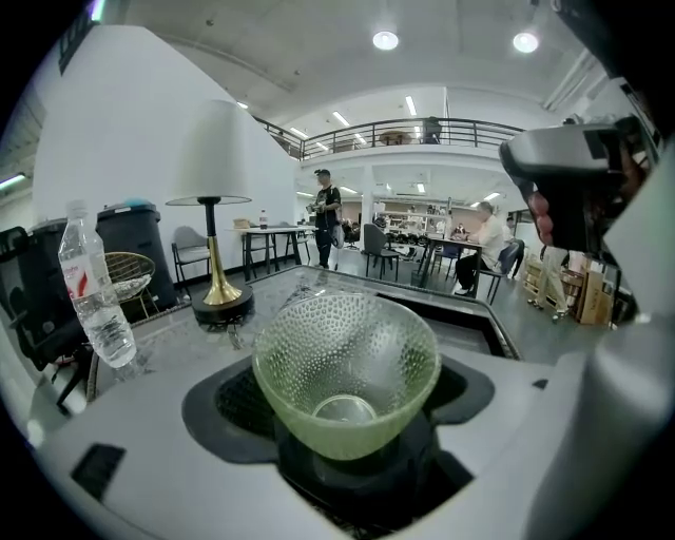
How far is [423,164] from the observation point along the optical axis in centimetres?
308.0

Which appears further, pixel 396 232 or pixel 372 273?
pixel 396 232

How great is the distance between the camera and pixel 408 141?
349.8 centimetres

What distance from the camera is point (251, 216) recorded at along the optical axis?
7.789ft

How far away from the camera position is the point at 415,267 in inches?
125.50

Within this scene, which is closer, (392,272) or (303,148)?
(392,272)

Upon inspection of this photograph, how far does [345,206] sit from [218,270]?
7567 millimetres

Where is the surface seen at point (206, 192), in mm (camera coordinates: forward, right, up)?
(173, -188, 109)

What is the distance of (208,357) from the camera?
6.85 inches

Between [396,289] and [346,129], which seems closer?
[396,289]

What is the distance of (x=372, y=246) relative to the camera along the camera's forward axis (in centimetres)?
222.1

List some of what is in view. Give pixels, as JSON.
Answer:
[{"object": "cup", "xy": [347, 370]}]

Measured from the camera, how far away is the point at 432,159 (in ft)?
9.568

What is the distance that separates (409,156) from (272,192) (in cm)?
318.0

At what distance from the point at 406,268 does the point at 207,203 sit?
10.742ft

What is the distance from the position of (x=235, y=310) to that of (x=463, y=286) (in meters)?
2.354

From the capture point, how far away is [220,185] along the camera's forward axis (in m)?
0.186

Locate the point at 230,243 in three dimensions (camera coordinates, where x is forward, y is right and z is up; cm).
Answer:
(213.1, -166.1, 40.4)
